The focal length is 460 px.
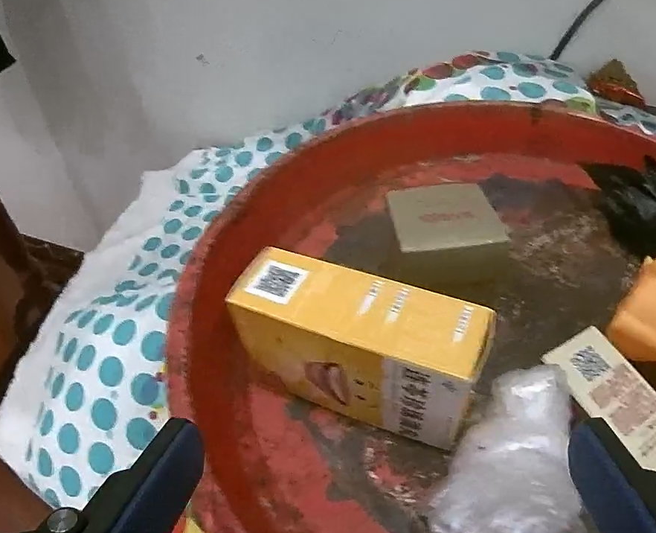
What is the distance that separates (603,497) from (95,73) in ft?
2.756

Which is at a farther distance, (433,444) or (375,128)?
(375,128)

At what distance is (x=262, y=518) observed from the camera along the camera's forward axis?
0.464 feet

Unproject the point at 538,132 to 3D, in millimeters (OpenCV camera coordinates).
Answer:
(141, -93, 280)

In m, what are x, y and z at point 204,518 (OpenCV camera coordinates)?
(-0.036, 0.069, 0.111)

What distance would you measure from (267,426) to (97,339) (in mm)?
249

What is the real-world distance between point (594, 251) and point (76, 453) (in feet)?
1.287

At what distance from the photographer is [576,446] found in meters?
0.094

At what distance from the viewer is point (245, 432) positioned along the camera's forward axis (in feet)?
0.559

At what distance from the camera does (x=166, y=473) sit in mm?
86

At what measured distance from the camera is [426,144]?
0.292 meters

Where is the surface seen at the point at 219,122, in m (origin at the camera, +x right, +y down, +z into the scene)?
(-0.163, -0.211, 0.641)

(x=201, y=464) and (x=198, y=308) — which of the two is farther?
(x=198, y=308)

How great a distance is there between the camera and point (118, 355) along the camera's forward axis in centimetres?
33.7

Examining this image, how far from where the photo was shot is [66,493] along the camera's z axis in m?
0.294

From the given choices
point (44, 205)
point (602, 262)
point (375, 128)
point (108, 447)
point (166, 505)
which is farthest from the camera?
point (44, 205)

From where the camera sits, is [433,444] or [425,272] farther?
[425,272]

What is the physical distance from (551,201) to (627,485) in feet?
0.730

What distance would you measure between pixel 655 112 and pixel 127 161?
2.695ft

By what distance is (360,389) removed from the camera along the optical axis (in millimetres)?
152

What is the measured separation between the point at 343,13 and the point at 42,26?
0.596 meters

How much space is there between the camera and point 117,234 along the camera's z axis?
534mm

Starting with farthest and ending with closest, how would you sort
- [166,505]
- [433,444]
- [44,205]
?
1. [44,205]
2. [433,444]
3. [166,505]
